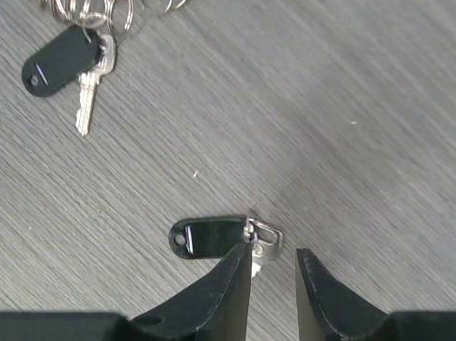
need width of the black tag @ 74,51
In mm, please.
23 millimetres
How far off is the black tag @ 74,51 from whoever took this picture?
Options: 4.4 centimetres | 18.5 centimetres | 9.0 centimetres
18.5 centimetres
